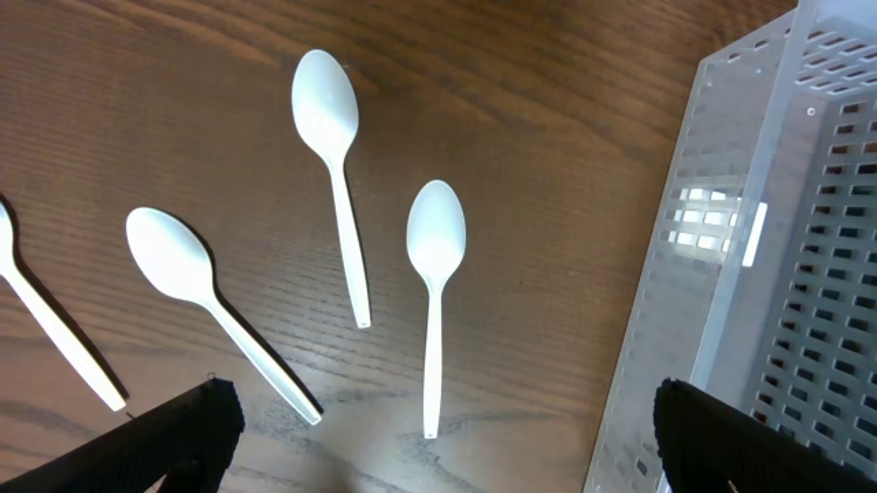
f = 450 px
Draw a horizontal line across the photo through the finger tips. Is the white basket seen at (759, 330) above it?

yes

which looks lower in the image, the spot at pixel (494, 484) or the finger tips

the spot at pixel (494, 484)

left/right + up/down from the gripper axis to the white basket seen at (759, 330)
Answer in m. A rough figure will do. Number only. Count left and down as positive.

[-0.23, 0.12]

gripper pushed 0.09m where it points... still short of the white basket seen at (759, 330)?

yes

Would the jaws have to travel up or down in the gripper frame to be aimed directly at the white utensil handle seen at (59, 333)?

down

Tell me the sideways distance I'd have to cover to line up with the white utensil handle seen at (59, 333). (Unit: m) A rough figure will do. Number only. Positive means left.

0.23

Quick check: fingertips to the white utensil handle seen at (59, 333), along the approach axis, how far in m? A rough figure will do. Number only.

0.14

